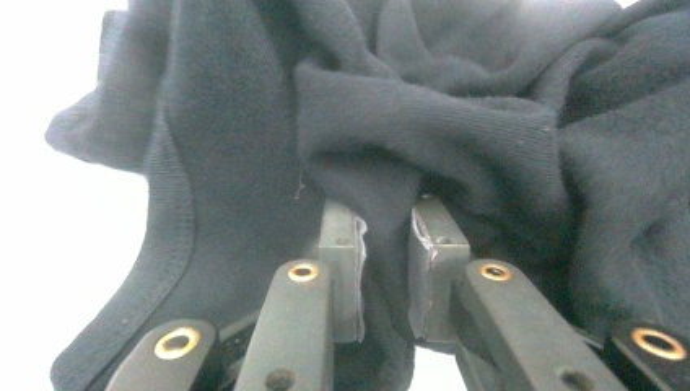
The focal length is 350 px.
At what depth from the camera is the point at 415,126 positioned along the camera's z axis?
88 mm

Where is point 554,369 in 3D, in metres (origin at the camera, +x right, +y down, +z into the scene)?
(0.029, 0.025, 0.049)

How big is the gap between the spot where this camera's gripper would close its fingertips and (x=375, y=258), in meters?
0.022

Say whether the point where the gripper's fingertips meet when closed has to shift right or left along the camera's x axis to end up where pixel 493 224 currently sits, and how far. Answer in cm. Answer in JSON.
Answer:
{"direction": "right", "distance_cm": 3.3}

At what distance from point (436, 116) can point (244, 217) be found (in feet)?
0.207

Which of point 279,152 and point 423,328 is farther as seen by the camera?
point 279,152

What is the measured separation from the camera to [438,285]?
8.1 cm

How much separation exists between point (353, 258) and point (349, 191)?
0.021 m

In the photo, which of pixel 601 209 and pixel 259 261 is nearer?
pixel 601 209

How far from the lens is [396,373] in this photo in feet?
0.308

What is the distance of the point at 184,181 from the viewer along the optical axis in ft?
0.327

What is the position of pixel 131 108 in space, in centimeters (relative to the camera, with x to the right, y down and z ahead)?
(-6.8, -2.7, 11.2)

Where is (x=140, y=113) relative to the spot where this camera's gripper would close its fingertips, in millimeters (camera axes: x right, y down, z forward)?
(-76, -33, 0)

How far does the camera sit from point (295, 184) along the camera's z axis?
0.354 ft

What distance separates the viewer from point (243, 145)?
10.1 cm

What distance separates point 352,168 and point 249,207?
35 millimetres

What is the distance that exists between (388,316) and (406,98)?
0.057 metres

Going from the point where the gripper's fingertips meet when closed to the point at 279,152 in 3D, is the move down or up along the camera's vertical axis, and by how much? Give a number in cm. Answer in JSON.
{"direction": "up", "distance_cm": 1.9}

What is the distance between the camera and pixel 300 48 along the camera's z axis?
0.098m

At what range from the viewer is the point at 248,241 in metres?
0.109

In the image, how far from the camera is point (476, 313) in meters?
0.066

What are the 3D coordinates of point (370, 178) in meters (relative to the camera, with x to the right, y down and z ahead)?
(0.007, -0.004, 0.095)

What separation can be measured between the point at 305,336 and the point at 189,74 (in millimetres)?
73

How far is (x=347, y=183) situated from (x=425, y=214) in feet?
0.073
